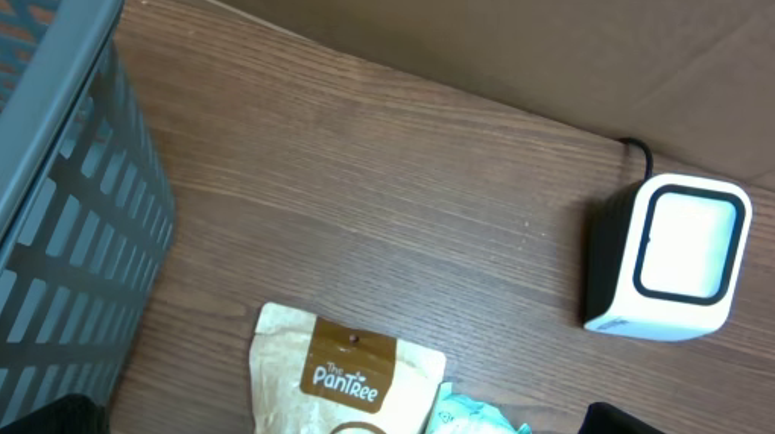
Which way should the grey basket seen at (x=14, y=204) be pushed to move it toward the nearest side edge of the photo, left or right?
1: right
2: left
=> 2: left
If every pixel's x were replaced by width minus x, which side would the grey basket seen at (x=14, y=204) land on, right or left?
1: right
2: left
=> 1: right
